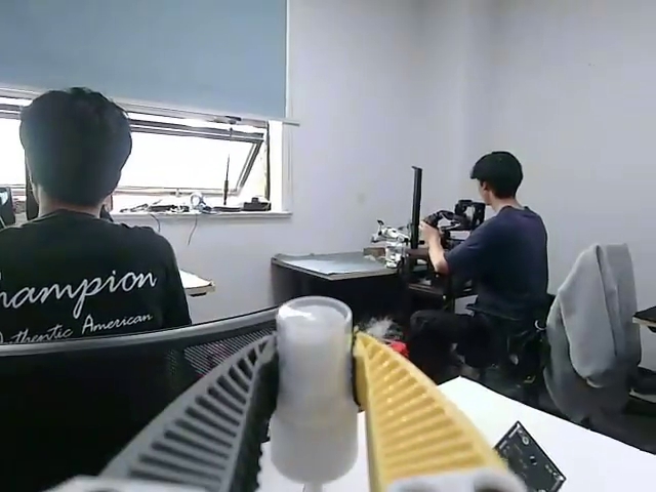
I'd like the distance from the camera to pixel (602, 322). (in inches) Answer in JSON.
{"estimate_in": 62.3}
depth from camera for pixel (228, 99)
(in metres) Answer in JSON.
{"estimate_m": 2.340}
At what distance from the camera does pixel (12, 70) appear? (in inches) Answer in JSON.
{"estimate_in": 72.1}
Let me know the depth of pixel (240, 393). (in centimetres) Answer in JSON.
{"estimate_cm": 9.8}
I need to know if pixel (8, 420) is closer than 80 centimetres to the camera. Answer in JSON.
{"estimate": true}
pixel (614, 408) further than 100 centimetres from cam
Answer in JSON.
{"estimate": true}
